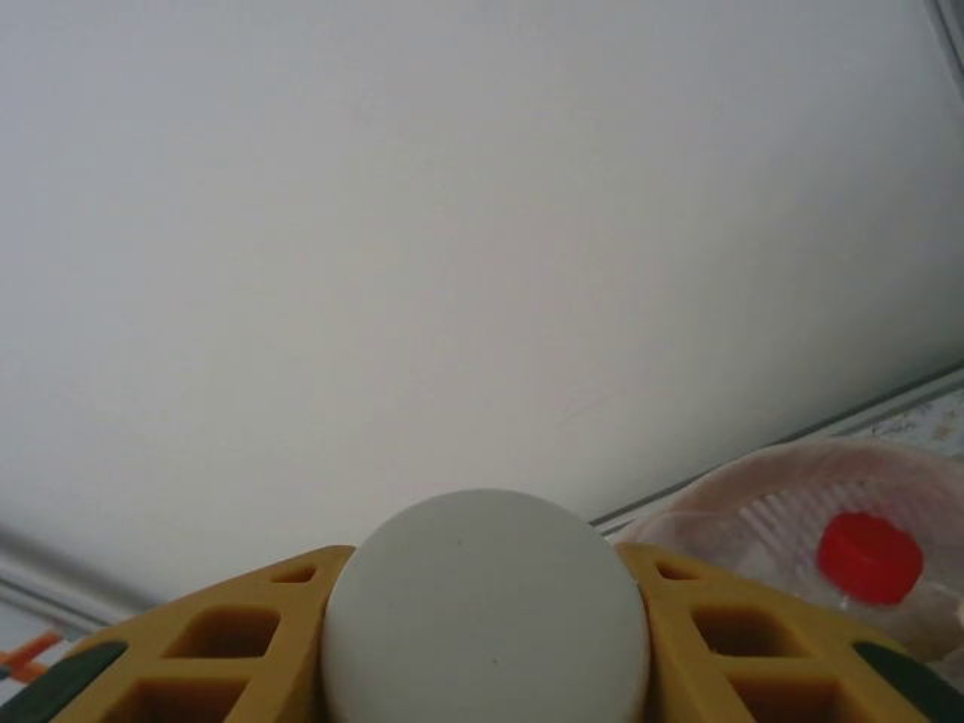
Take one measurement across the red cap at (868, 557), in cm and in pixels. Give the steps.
True size ≈ 3.2 cm
Edge pixels: (845, 594), (891, 523)
Size in the image = √((891 − 845)² + (594 − 523)²) = 85 px
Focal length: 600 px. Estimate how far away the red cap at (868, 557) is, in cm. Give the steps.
Distance = focal length × true size / size in the image = 600 × 3.2 / 85 = 22.6 cm
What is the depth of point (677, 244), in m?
0.494
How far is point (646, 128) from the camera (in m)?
0.436
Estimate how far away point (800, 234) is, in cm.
47.9
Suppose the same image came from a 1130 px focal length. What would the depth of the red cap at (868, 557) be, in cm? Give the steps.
Distance = focal length × true size / size in the image = 1130 × 3.2 / 85 = 42.5 cm
